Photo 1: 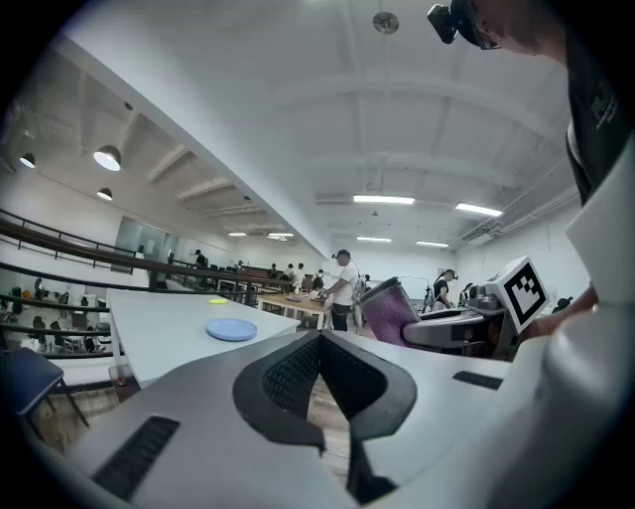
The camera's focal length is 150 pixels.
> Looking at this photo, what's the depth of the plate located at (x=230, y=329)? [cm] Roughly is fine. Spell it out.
Sixty-six centimetres.
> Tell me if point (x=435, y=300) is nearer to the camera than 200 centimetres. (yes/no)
No.
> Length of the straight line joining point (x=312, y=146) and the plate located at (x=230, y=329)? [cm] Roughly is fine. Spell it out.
Three hundred thirty-nine centimetres.
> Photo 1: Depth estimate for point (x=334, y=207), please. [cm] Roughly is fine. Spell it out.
Four hundred sixty-six centimetres.
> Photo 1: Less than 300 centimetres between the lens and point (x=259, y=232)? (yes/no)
No.
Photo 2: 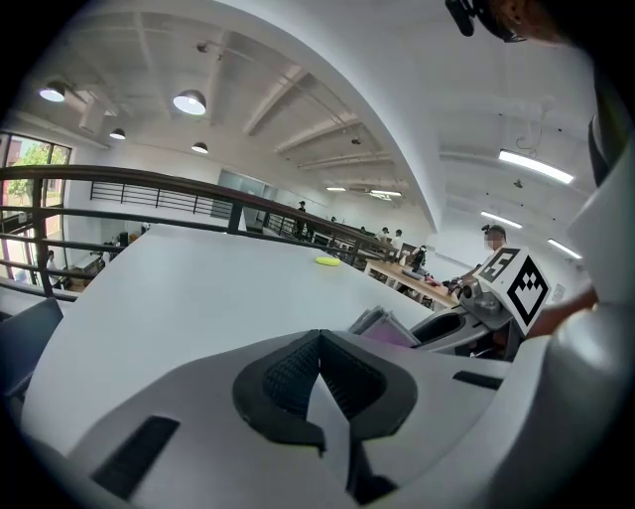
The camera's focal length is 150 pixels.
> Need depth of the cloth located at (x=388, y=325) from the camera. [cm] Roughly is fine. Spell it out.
Fifteen centimetres.
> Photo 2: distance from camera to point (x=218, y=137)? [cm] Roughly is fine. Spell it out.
Four hundred centimetres.
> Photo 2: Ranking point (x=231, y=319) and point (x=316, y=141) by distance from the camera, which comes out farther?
Point (x=316, y=141).
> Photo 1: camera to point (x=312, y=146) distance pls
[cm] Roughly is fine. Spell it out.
Two hundred seventy-three centimetres.
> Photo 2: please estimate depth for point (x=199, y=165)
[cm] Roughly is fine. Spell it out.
Four hundred fifteen centimetres.
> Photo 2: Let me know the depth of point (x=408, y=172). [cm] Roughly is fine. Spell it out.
One hundred ninety-three centimetres.
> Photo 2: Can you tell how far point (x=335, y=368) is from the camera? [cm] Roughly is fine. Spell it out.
Eight centimetres.
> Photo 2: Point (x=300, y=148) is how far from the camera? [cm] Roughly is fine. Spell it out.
Four hundred ninety-five centimetres.
